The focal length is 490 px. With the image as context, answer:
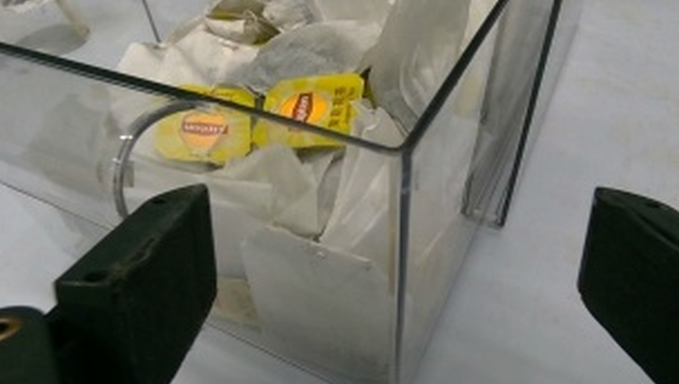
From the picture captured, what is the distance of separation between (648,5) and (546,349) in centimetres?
26.9

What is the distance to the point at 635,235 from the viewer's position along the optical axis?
3.12 inches

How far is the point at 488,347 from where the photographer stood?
0.503 ft

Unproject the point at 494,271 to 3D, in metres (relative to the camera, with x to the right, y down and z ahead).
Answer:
(0.056, 0.029, 0.173)

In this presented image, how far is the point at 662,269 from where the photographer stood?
2.89 inches

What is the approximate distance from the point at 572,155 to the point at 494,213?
5.7 cm

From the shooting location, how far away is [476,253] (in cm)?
17.9

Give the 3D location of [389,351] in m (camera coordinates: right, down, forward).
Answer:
(0.012, 0.038, 0.115)

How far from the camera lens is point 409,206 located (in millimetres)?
82

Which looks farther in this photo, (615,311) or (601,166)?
(601,166)

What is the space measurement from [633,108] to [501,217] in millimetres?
111

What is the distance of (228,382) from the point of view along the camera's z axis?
6.06 inches

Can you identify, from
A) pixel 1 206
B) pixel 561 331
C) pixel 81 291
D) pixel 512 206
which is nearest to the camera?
pixel 81 291

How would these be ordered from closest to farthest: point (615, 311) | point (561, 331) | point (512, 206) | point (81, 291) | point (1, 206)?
1. point (81, 291)
2. point (615, 311)
3. point (561, 331)
4. point (512, 206)
5. point (1, 206)

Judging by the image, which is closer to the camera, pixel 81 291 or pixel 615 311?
pixel 81 291

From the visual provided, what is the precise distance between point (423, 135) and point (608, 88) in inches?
8.82

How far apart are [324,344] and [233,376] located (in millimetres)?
44

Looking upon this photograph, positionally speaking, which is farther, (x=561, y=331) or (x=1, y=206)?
(x=1, y=206)

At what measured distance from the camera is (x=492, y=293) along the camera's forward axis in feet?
0.548

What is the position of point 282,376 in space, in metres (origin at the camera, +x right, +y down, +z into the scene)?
(-0.018, 0.058, 0.154)

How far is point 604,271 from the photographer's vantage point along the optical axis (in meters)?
0.087

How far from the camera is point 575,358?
0.148 m

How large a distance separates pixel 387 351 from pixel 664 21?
29.5 cm
